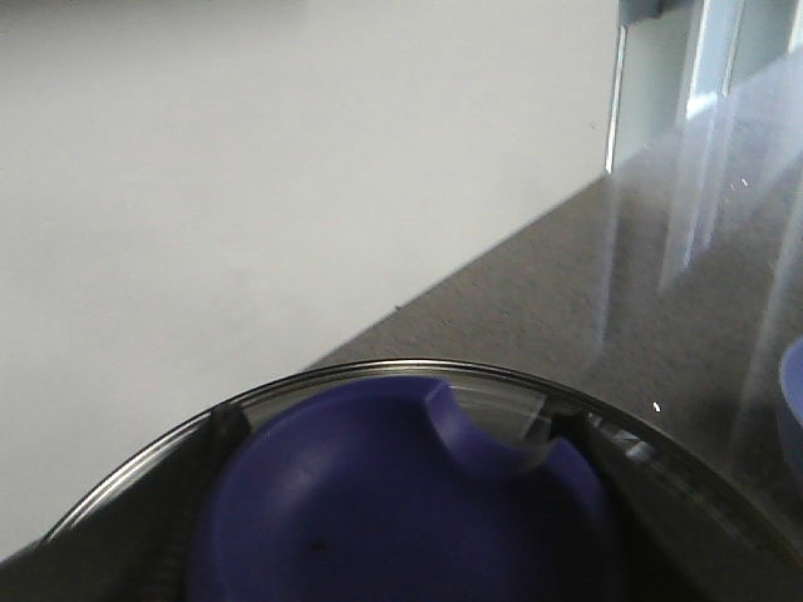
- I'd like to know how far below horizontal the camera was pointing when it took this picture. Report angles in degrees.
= 34
